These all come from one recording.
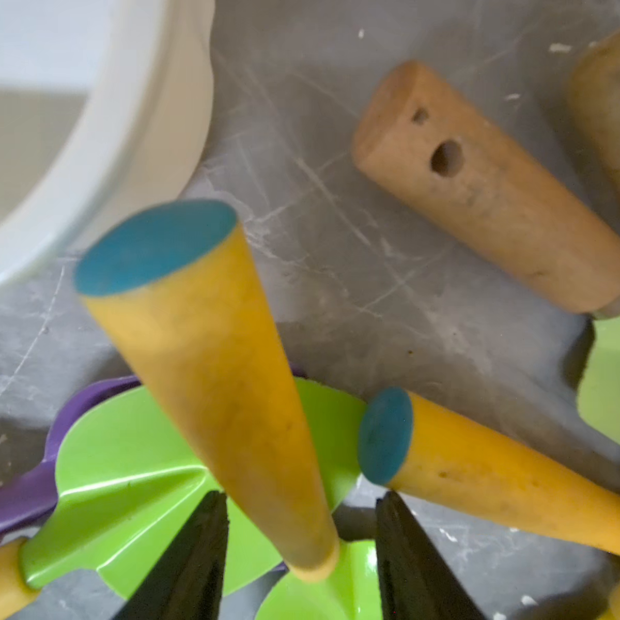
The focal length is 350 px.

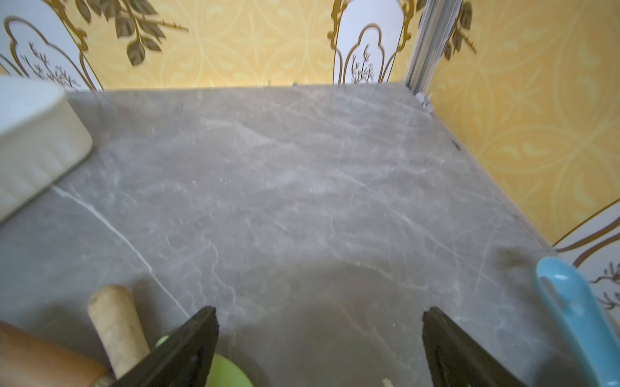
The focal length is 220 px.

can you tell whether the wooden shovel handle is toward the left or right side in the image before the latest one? Right.
